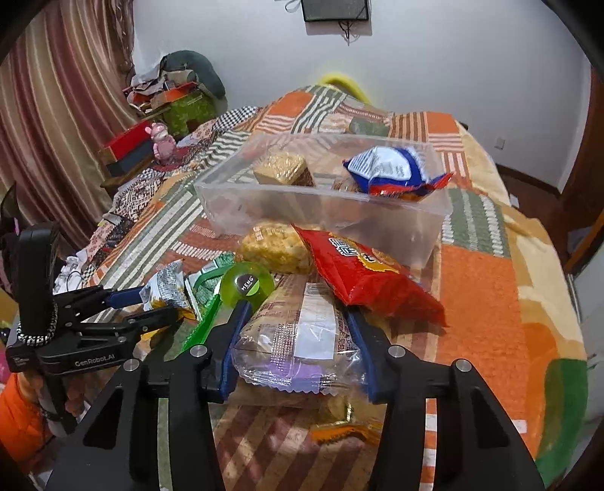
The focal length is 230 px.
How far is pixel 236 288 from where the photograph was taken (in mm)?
157

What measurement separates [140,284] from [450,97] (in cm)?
179.6

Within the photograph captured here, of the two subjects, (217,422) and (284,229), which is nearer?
(217,422)

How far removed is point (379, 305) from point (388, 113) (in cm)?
83.7

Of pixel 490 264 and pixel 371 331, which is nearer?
pixel 371 331

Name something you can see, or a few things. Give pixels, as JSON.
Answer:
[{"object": "clear box", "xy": [321, 212]}, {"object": "clear cracker pack", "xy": [302, 336]}]

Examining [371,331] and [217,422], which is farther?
[217,422]

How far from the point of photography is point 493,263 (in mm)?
187

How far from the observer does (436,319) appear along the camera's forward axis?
0.144 meters

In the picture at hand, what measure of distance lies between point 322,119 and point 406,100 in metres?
1.087

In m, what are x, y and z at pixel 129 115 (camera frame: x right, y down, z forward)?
(-1.252, -1.028, 1.205)

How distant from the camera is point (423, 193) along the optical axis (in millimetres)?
164

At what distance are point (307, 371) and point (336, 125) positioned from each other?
2.020 ft

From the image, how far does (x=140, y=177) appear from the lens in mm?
807

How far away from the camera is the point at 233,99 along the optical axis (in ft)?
4.924

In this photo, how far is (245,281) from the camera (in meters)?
0.161

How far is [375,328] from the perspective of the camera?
3.63 inches

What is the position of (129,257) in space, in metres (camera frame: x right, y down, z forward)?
(-0.240, 0.009, 0.277)
